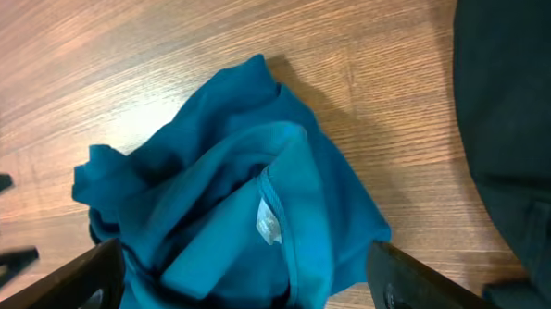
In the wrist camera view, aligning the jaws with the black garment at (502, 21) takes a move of 149 millimeters right and 64 millimeters up.
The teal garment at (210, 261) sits 131 millimeters from the gripper's fingertips.
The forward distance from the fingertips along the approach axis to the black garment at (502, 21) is 122 millimeters.
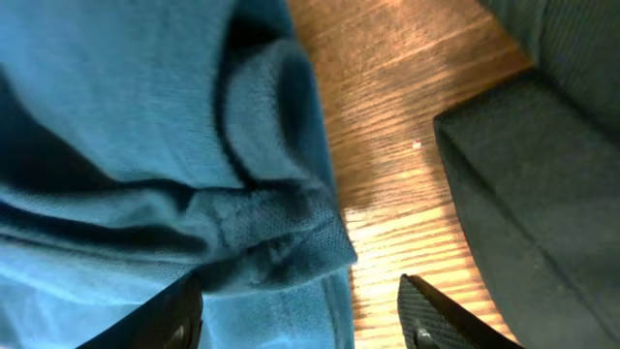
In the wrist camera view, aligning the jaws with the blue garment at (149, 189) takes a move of 61 millimeters left and 15 millimeters up.
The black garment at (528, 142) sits 71 millimeters from the gripper's fingertips.
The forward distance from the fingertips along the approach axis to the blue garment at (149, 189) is 35 millimeters.
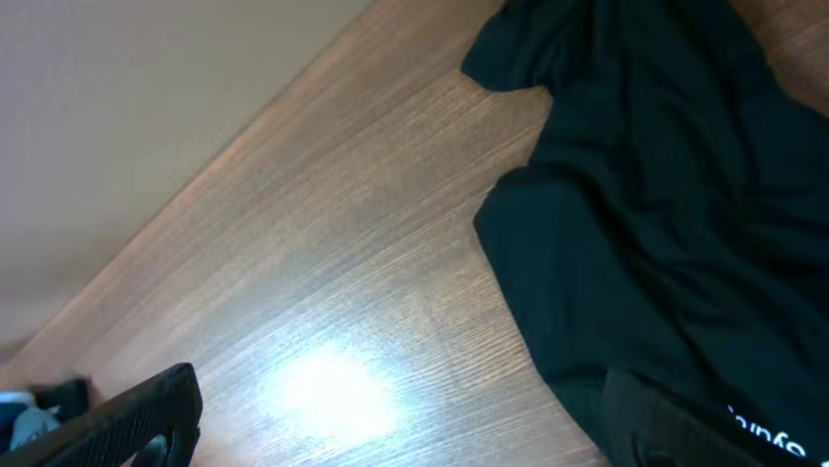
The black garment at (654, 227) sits 237 millimeters from the gripper's fingertips.
